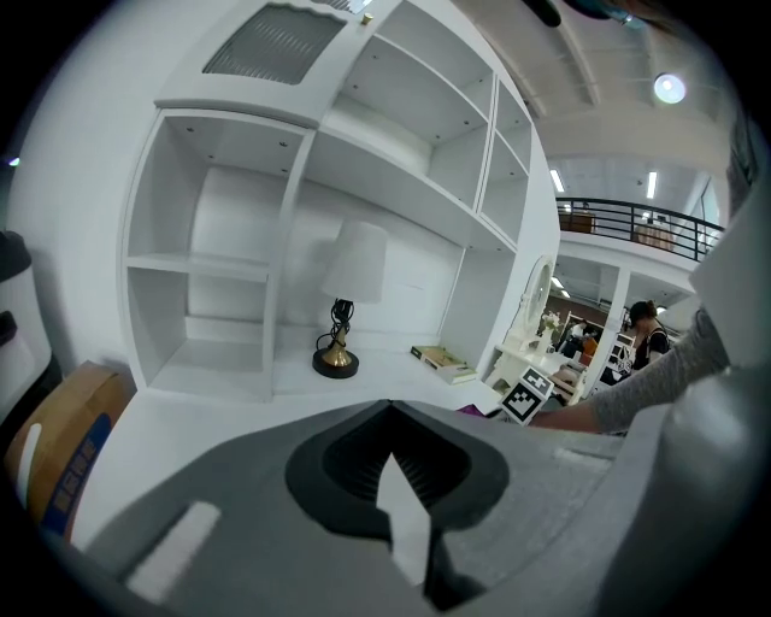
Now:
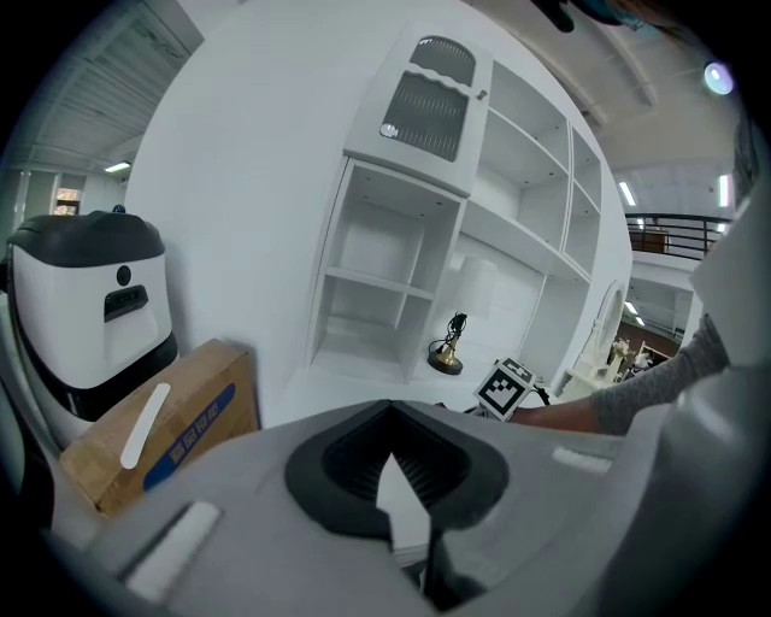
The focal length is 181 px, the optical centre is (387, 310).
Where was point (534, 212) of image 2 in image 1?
[445, 170]
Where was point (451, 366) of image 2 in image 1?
[342, 368]
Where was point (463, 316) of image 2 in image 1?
[347, 301]
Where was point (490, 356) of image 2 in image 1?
[403, 344]
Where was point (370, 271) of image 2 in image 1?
[227, 253]
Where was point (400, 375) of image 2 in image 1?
[262, 390]
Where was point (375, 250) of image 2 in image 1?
[231, 224]
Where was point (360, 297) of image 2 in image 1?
[220, 288]
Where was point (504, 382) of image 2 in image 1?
moved
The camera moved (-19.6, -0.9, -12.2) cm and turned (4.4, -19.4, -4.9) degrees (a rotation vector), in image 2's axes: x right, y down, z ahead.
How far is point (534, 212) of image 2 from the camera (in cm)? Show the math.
In image 1: (445, 170)
Lens distortion: too large to triangulate
Estimated depth ~ 54.9 cm
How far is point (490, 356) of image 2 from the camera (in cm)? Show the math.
In image 1: (403, 344)
Lens distortion: too large to triangulate
Estimated depth ~ 78.7 cm
